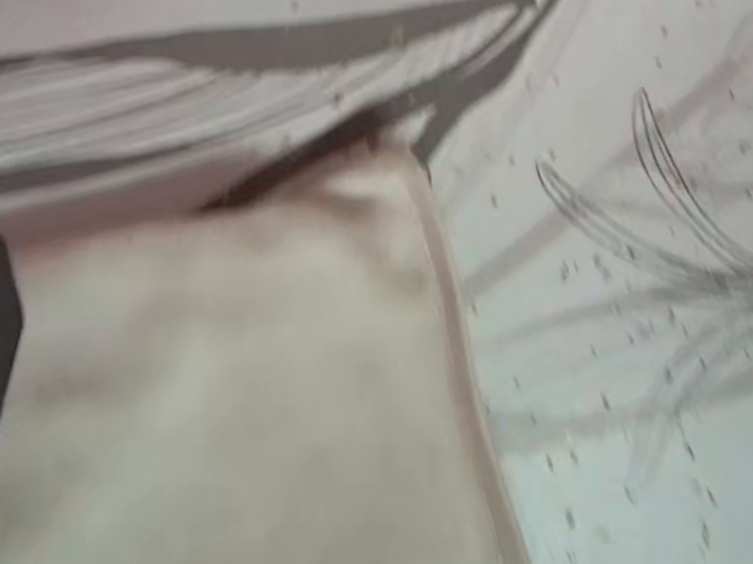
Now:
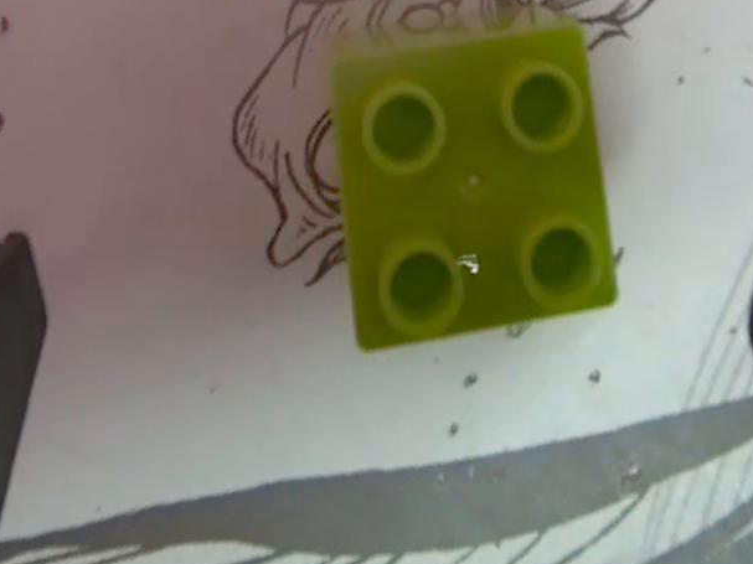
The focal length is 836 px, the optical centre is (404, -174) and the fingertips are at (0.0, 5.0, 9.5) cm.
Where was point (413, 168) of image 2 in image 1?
out of view
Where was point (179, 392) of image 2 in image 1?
out of view
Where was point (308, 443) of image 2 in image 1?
[207, 7]
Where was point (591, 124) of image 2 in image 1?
out of view
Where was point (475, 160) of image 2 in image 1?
out of view
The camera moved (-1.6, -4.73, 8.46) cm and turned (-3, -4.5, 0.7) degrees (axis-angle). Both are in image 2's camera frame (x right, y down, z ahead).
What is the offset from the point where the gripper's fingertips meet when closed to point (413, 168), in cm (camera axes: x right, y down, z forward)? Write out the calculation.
In image 1: out of view, so can't triangulate
Depth by eye ≈ 9.4 cm
Right of the camera ≈ 0.1 cm
Down from the camera ≈ 3.6 cm
From the fingertips = (right, down, depth) - fingertips = (0.1, 3.6, 9.4) - (0.0, 5.0, 9.5) = (0.1, -1.4, -0.1) cm
Between the fingers? maybe
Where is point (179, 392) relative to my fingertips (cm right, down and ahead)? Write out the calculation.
In image 1: out of view, so can't triangulate
Depth by eye ≈ 10.8 cm
Right of the camera ≈ -2.9 cm
Down from the camera ≈ 6.9 cm
From the fingertips = (right, down, depth) - fingertips = (-2.9, 6.9, 10.8) - (0.0, 5.0, 9.5) = (-2.9, 1.9, 1.3) cm
Between the fingers? no
